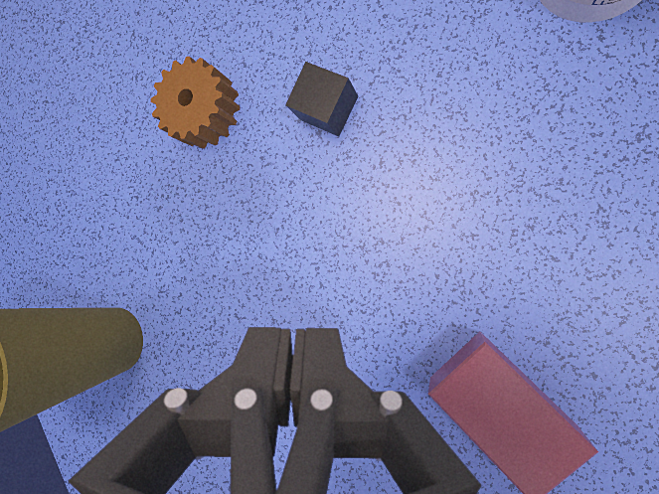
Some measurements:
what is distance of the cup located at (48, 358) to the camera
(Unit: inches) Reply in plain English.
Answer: 8.3 in.
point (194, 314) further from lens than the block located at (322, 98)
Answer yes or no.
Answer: yes
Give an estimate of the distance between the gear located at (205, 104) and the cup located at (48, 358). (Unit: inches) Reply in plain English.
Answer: Just about 6.7 in.
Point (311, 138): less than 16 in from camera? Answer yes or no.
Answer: yes
